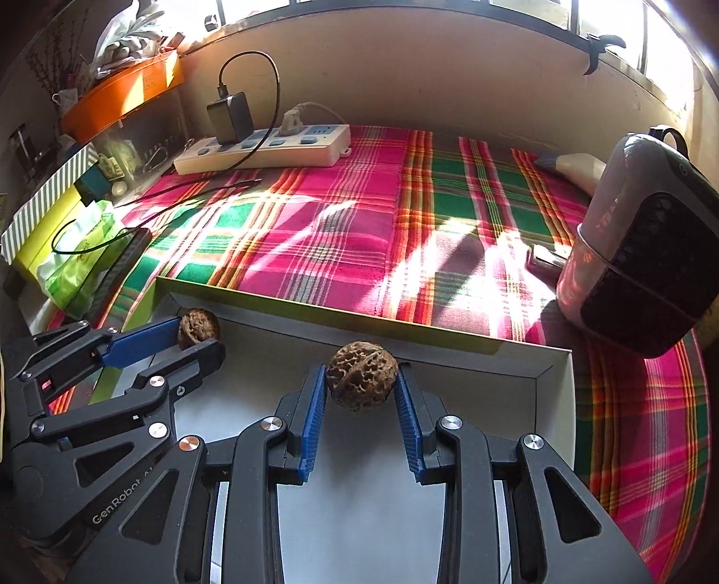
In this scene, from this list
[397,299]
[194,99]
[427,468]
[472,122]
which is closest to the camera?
[427,468]

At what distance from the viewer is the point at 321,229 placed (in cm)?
20.7

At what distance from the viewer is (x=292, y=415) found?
0.082 meters

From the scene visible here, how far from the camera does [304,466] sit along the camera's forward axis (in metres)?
0.065

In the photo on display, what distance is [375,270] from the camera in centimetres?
18.1

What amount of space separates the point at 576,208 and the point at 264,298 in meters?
0.316

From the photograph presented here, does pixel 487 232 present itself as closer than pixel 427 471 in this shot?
No

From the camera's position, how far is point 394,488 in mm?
105

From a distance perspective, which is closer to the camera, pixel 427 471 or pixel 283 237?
pixel 427 471

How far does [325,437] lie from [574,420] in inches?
4.51

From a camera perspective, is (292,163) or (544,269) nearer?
(544,269)

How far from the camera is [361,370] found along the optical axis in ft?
0.347

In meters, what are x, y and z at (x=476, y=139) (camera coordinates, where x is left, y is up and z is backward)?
(-0.179, 0.243, -0.336)

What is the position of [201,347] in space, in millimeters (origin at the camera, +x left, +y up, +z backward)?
(77, -23, -119)

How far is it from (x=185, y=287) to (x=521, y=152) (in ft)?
1.373

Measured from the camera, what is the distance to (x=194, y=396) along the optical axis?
0.134m

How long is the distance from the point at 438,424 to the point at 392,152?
29.9 cm

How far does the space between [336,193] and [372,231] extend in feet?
0.212

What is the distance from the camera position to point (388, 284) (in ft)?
0.569

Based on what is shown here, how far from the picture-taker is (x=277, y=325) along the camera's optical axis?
0.476 ft

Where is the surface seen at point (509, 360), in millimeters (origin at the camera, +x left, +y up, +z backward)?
(-74, -29, -118)

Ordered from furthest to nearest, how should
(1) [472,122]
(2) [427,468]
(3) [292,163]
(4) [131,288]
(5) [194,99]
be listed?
(5) [194,99] > (1) [472,122] > (3) [292,163] > (4) [131,288] > (2) [427,468]

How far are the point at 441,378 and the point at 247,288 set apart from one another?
0.443ft
